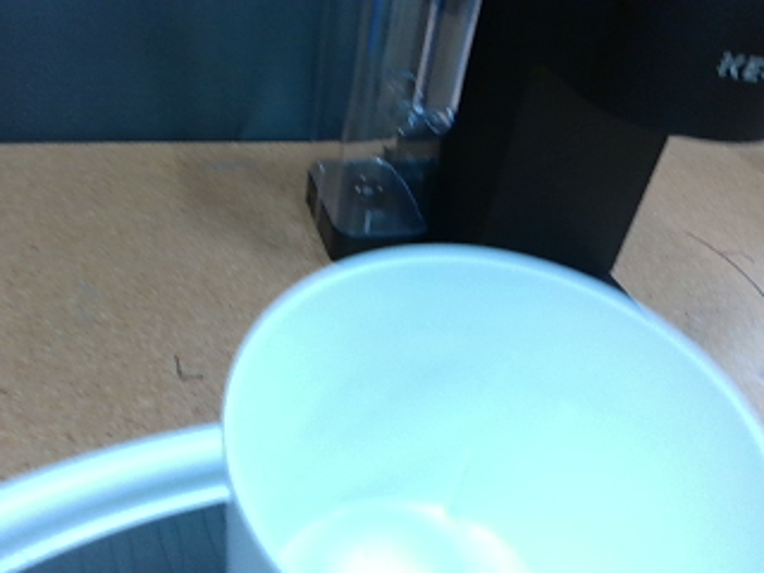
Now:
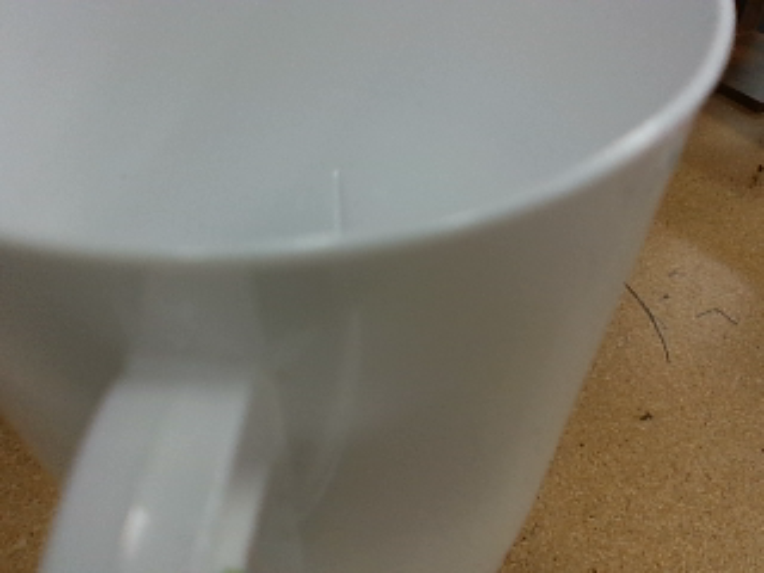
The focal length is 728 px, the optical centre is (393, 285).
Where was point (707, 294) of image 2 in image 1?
out of view
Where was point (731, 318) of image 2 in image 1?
out of view
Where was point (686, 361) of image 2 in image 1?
out of view
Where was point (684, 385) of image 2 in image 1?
out of view
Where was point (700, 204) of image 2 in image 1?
out of view
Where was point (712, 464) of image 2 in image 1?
out of view
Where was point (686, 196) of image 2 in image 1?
out of view
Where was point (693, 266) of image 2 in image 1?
out of view
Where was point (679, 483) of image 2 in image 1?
out of view
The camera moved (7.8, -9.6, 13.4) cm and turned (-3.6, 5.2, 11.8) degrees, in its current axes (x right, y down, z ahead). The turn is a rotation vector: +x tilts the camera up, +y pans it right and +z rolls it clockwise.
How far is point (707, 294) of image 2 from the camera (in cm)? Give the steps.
Same point in image 1: out of view, so can't triangulate
Depth ≈ 51.4 cm
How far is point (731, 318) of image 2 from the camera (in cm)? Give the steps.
Same point in image 1: out of view, so can't triangulate
Depth ≈ 49.6 cm
